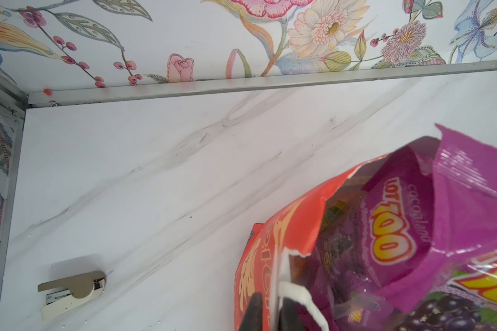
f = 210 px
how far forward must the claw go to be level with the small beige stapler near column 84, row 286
4.6 inches.

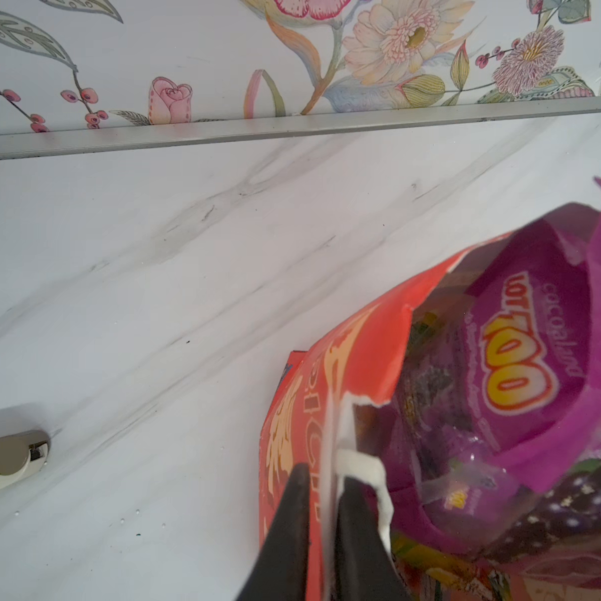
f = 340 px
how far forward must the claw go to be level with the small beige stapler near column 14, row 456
4.4 inches.

